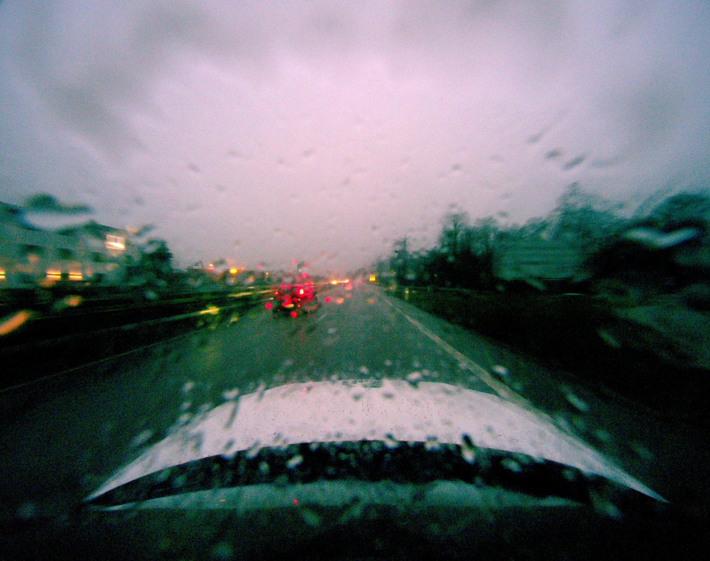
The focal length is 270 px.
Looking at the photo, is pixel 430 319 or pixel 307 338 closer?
pixel 307 338

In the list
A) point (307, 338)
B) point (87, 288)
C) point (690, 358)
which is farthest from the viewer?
point (87, 288)

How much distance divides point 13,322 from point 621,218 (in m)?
16.3

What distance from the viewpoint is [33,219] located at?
29.7 meters

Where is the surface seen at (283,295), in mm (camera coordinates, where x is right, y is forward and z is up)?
(-3120, 10779, -662)

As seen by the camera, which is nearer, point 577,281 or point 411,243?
point 577,281

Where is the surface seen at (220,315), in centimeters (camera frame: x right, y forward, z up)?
(-598, 1138, -156)

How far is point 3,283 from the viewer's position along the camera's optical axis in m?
26.9

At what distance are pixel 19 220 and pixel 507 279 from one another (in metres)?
45.7

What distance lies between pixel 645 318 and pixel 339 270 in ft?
214

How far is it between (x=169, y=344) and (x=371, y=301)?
27399mm

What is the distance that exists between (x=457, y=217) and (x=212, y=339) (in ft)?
30.4

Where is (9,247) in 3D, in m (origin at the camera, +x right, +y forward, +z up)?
(-36.03, 27.32, 3.17)

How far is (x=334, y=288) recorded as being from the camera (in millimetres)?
67721

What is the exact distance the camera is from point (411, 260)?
32757 millimetres

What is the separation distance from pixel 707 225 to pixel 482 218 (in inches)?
212

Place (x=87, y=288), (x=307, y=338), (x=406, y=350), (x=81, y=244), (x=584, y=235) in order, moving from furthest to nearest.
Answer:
1. (x=81, y=244)
2. (x=87, y=288)
3. (x=584, y=235)
4. (x=307, y=338)
5. (x=406, y=350)

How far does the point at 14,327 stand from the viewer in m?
5.14

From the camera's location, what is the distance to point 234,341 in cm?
665

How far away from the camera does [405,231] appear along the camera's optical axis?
32546 mm

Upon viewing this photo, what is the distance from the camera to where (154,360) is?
5.25 meters

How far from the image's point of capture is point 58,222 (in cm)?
3183

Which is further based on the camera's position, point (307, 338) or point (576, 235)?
point (576, 235)
